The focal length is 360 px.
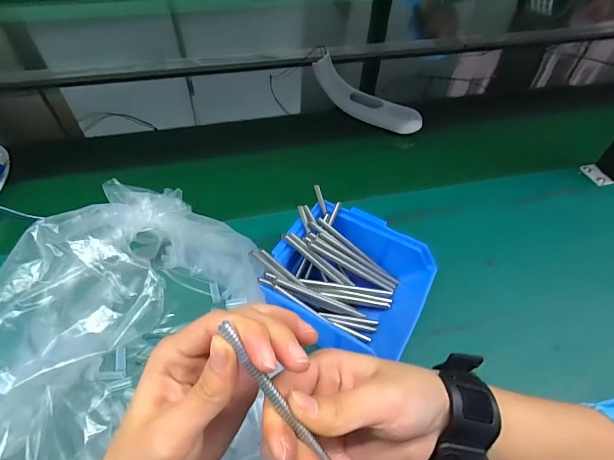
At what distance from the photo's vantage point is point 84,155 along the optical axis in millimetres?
1629

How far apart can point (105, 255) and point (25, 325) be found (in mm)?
96

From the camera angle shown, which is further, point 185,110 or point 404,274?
point 185,110

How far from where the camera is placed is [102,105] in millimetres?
1585

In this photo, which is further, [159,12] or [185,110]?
[185,110]

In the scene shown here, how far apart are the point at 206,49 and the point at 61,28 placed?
0.532m

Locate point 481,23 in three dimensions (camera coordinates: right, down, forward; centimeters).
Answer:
(75.8, -89.7, 155.8)

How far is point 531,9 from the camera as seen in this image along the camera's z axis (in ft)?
4.530

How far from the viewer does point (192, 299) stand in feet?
1.186

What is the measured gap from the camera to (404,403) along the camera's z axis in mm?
182

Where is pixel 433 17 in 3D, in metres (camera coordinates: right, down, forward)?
(0.608, -1.024, 1.731)

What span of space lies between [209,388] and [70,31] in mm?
1692

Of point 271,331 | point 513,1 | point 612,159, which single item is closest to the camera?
point 271,331

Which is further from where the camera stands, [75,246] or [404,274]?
[404,274]

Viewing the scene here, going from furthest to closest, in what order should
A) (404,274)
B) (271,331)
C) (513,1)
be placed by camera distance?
(513,1), (404,274), (271,331)

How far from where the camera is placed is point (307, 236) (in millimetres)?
346

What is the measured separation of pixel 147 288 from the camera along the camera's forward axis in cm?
28.3

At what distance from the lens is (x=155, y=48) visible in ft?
4.974

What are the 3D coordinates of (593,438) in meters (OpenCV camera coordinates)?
(0.176, 0.129, 0.222)

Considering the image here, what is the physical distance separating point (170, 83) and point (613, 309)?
176.8cm

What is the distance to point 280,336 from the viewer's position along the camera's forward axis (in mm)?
162

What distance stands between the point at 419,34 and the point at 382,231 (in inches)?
73.89

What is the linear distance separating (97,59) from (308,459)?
5.731 ft
